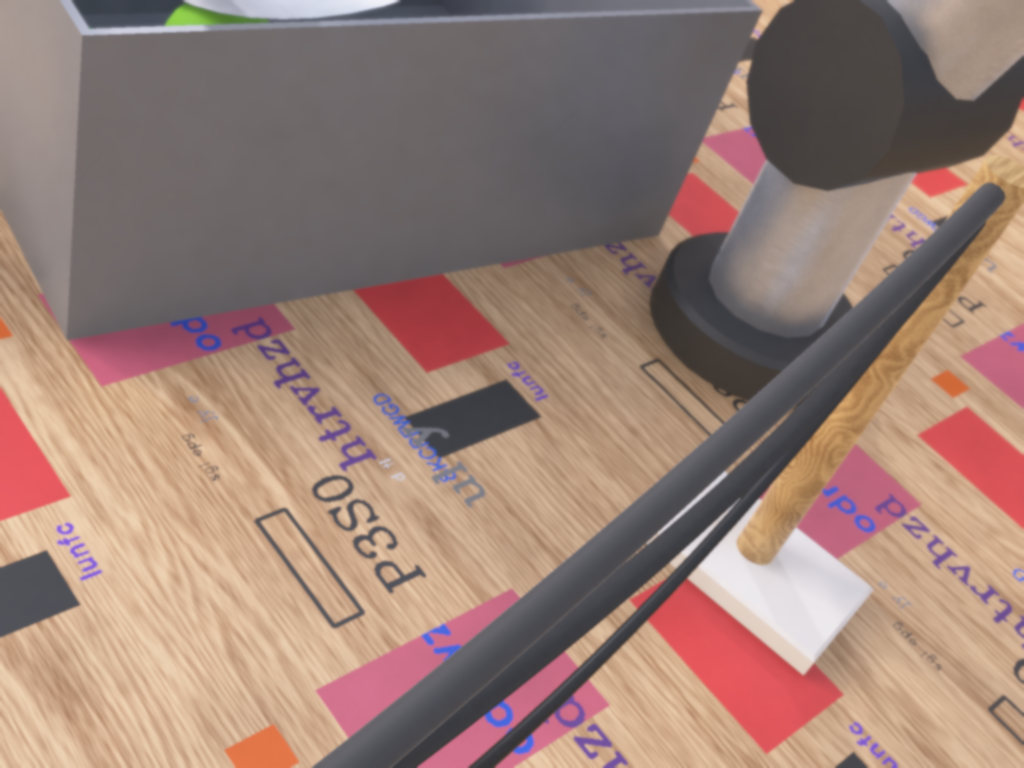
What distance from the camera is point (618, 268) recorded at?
0.78m

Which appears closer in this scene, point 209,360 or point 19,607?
point 19,607

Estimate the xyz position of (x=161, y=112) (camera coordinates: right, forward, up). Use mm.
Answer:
(-155, 529, 120)

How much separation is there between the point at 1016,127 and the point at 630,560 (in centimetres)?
92.7

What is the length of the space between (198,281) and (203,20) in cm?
14.8

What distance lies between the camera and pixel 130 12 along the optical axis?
2.690 feet

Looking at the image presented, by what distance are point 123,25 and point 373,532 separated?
1.453 ft

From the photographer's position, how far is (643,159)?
0.75 metres

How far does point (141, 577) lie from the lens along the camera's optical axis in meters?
0.51

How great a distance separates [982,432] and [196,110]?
20.40 inches

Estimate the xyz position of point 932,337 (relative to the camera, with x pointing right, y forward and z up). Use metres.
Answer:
(0.290, 0.824, 0.032)

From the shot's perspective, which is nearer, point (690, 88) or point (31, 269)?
point (31, 269)

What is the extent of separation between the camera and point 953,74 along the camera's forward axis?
58.4 cm

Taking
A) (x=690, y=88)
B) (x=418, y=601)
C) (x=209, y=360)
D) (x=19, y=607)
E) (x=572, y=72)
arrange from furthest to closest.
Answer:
(x=690, y=88)
(x=572, y=72)
(x=209, y=360)
(x=418, y=601)
(x=19, y=607)

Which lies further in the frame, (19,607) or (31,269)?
(31,269)

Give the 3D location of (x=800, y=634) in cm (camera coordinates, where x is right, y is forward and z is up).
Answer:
(13.8, 57.4, -12.0)

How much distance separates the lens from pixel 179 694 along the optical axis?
1.563 feet

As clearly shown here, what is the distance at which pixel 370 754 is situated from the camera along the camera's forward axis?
0.810ft

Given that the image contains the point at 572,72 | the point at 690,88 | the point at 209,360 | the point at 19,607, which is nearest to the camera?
the point at 19,607

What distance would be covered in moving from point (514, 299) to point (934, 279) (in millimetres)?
308

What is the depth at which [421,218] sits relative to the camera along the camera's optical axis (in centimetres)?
67.3

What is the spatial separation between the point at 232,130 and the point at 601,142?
0.24 m

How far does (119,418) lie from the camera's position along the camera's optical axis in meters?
0.57
